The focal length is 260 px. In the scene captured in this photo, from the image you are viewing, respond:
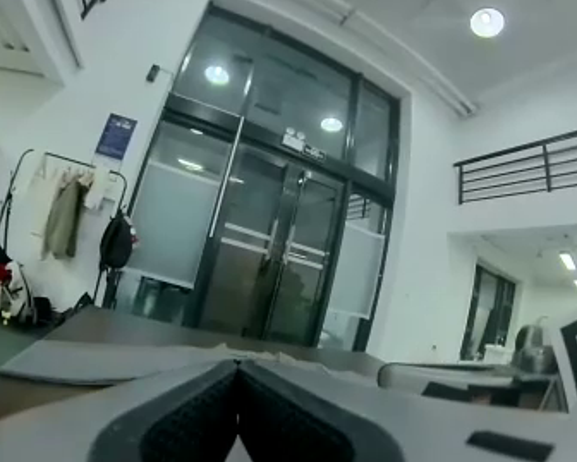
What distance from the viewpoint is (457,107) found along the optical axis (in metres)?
4.34

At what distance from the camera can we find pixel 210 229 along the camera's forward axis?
8.819 feet

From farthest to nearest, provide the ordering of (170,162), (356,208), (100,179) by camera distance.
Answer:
(356,208) → (170,162) → (100,179)

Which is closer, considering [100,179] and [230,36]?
[100,179]

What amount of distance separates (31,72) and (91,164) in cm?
142.9

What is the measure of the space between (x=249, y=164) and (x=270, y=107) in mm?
886

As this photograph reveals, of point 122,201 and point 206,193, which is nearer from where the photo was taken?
point 122,201

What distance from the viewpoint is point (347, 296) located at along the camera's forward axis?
140.62 inches

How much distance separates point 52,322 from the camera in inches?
63.16

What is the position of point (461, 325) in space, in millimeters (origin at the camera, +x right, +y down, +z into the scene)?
(3165, 1656, 4305)

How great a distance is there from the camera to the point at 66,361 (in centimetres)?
32.2

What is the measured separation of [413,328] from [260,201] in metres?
2.88

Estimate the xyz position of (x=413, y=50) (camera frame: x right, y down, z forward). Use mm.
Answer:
(2061, -2779, 3563)

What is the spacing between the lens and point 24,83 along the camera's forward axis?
1.59 meters

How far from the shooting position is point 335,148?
366.9 centimetres

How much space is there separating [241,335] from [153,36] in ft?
11.86

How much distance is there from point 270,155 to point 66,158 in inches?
87.79

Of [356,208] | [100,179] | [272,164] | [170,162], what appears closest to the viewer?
[100,179]

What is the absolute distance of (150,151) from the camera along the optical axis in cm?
250.4

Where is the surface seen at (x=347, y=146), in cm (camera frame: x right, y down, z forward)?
(87.7, -120.7, 372.3)

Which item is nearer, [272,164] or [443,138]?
[272,164]

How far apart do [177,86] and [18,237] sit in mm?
2421

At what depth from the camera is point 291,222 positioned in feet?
10.49
